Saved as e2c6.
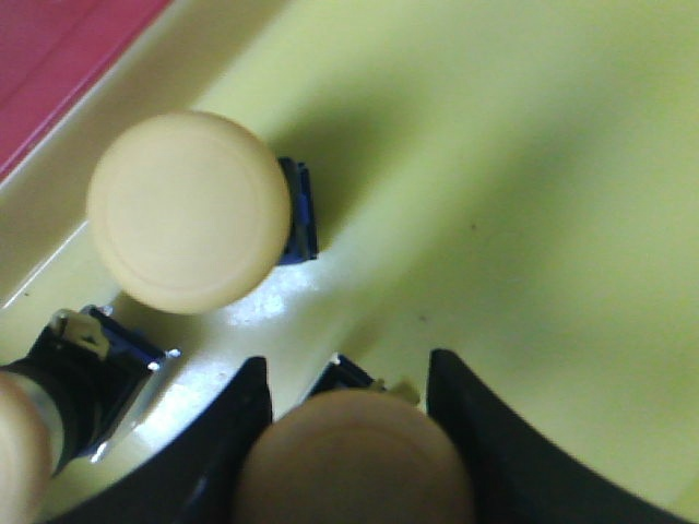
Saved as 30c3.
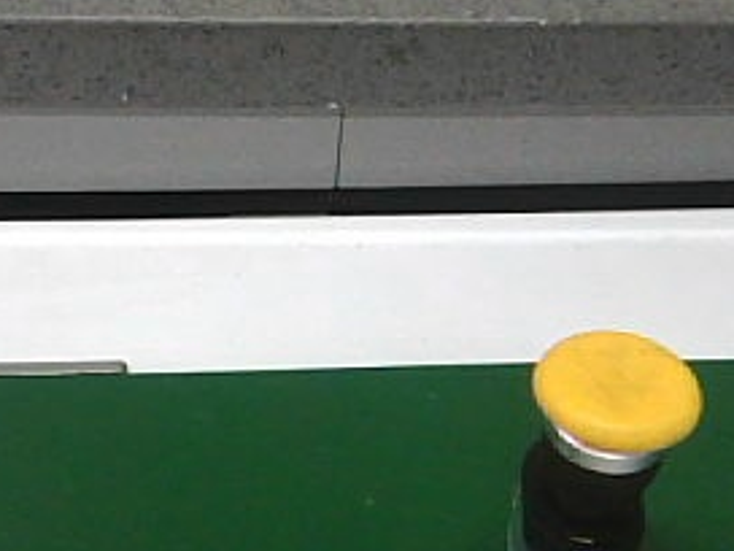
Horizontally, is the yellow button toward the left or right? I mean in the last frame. right
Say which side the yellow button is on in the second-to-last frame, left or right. left
